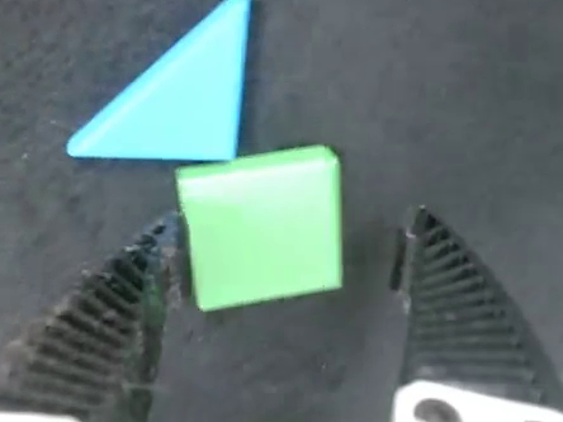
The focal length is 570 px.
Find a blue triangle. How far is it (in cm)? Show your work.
Location: (174, 100)
Edge pixels: (150, 66), (232, 158)
Size in the image = √((232 - 150)² + (158 - 66)²) = 123 px
Actual size ≈ 2.6 cm
Depth = focal length · actual size / size in the image = 570 · 2.6 / 123 = 12.0 cm
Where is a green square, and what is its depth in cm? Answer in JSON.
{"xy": [259, 228], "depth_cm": 13.4}
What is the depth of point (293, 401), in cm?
17.0
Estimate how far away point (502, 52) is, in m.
0.136
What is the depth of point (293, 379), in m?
0.166
